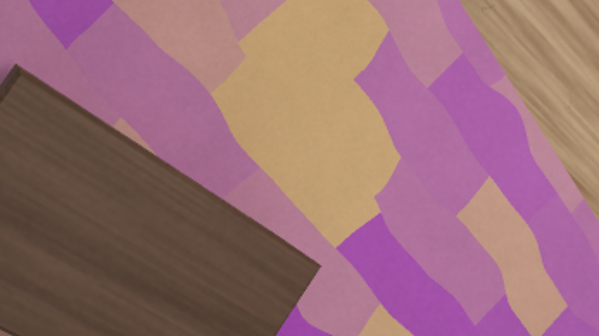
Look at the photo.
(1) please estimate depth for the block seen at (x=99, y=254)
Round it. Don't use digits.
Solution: sixteen centimetres
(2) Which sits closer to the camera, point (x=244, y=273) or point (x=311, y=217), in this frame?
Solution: point (x=244, y=273)
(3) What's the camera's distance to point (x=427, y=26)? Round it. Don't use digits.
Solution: twenty-two centimetres
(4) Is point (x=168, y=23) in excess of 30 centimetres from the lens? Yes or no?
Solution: no
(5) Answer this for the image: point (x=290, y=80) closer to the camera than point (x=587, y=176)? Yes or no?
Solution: yes
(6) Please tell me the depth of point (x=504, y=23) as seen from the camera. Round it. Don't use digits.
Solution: twenty-three centimetres
